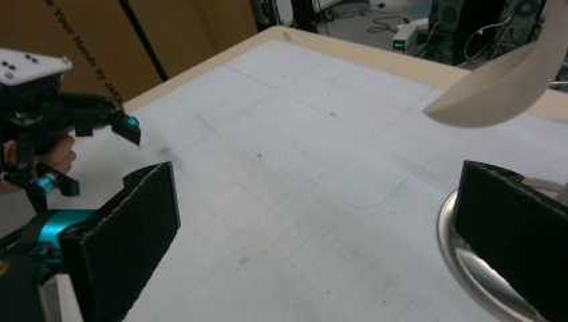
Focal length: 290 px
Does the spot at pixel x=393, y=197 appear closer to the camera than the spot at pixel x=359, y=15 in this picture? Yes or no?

yes

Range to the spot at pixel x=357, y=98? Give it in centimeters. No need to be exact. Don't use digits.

forty-three centimetres

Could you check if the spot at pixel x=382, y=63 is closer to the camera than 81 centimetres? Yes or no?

yes

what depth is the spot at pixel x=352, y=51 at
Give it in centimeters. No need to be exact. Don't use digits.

fifty-seven centimetres

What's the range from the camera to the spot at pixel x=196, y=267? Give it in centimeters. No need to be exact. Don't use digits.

twenty-eight centimetres

